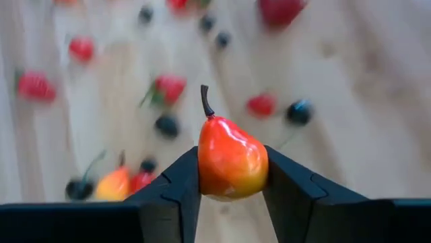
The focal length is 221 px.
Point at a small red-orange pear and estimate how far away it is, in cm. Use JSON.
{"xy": [231, 160], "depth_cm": 8.7}
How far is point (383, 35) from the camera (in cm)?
23.5
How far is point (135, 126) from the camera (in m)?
0.245
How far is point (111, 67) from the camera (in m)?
0.263
